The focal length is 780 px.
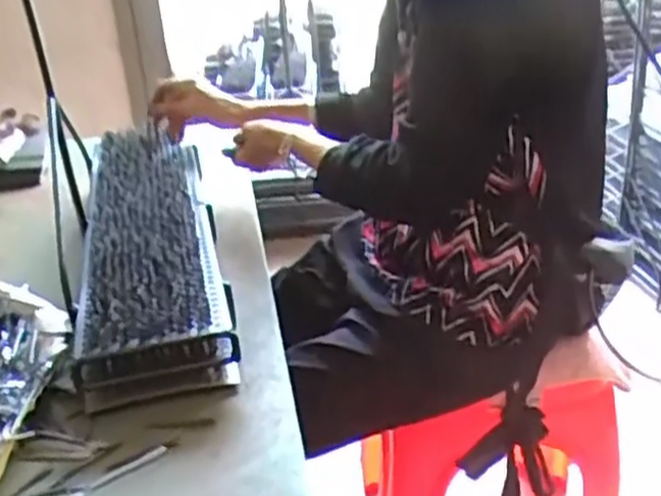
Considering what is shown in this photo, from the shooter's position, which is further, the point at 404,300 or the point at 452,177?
the point at 452,177

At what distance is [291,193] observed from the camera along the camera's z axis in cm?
240.4

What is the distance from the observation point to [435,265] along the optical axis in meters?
0.93

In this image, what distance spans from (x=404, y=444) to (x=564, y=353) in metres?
0.23

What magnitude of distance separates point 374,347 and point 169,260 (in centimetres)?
25.4

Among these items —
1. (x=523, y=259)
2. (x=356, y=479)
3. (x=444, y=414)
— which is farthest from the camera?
(x=356, y=479)

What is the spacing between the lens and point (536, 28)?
596 mm

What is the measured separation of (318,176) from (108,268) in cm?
29.7

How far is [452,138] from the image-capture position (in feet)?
2.96

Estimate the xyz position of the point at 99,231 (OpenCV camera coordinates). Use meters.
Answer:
(-0.269, -0.020, 0.920)

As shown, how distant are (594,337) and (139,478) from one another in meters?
0.58

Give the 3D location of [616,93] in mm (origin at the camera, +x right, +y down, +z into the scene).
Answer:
(911, -492, 2437)

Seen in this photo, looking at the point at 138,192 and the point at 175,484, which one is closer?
the point at 175,484

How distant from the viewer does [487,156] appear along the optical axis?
95.4 cm

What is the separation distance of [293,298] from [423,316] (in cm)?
26.4

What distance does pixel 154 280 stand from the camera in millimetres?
817

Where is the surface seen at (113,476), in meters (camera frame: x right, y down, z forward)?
(-0.185, 0.195, 0.674)

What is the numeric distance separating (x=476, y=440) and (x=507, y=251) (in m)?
0.27

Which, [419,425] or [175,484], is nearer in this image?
[175,484]

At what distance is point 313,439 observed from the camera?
95.1 centimetres

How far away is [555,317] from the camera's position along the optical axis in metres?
0.91

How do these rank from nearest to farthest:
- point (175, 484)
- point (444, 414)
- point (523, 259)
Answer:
1. point (175, 484)
2. point (523, 259)
3. point (444, 414)

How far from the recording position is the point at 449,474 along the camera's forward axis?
1.01m
